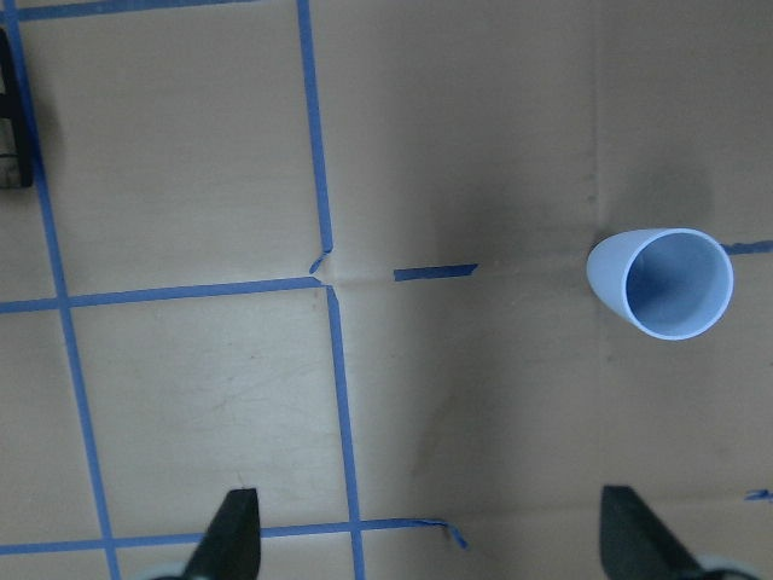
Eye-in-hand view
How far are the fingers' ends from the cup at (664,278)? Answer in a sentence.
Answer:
The straight-line distance between the gripper tips and the cup at (664,278) is 37.9 centimeters.
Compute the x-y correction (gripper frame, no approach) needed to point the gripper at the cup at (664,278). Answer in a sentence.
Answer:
The in-plane displacement from the gripper axis to the cup at (664,278) amounts to 21.6 centimeters to the right and 3.6 centimeters up.
